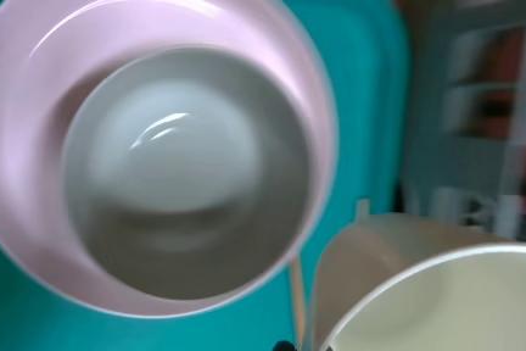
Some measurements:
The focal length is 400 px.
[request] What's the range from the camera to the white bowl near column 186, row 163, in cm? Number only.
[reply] 22.7
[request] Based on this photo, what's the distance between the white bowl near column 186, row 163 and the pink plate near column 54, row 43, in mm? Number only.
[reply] 83
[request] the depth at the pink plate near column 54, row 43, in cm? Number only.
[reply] 17.8
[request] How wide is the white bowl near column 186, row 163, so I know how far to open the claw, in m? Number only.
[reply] 0.129
